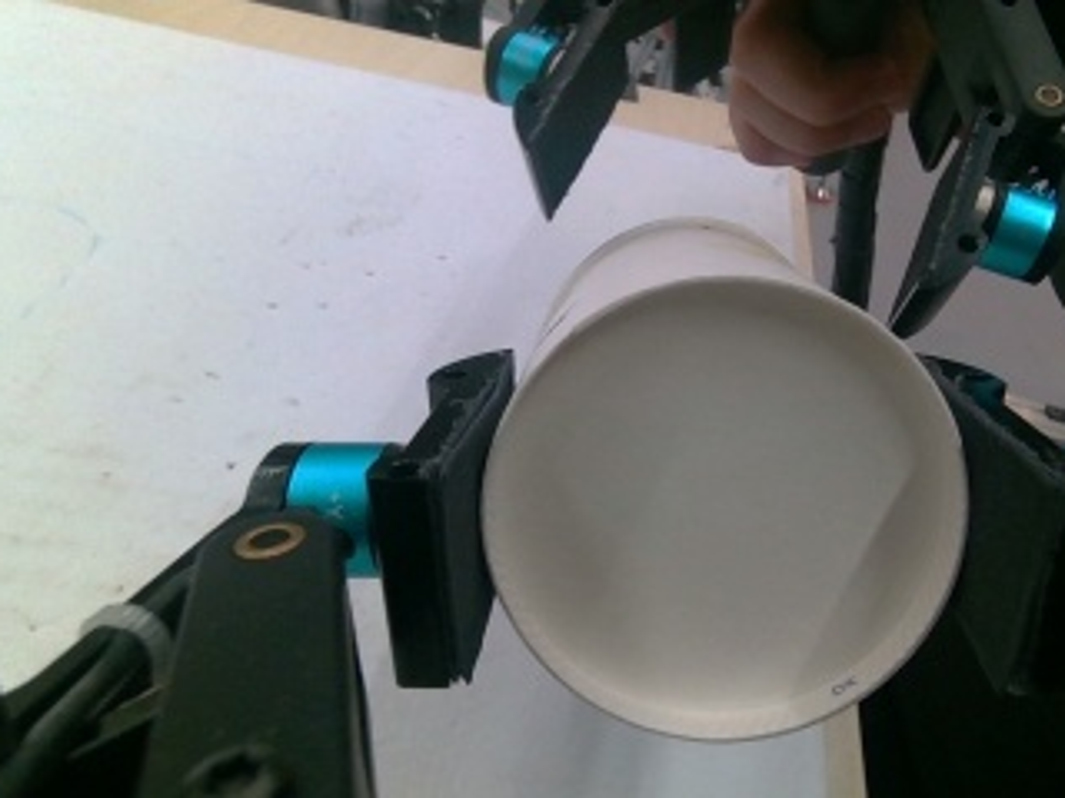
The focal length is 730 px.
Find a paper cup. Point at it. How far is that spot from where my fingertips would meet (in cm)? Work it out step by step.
Where the fingertips would meet: at (704, 446), depth: about 11.4 cm
Paper cup: at (723, 507), depth: about 8.2 cm
Ahead = object depth - fingertip depth = 8.2 - 11.4 = -3.2 cm
Right of the fingertips: about 0.0 cm
Down from the fingertips: about 0.5 cm
Straight-line distance = sqrt(ahead^2 + right^2 + down^2) = sqrt((-3.2)^2 + 0.0^2 + 0.5^2) = 3.2 cm
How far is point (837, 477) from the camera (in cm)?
8.3
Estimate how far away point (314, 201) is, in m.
0.346
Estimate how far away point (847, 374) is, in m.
0.081
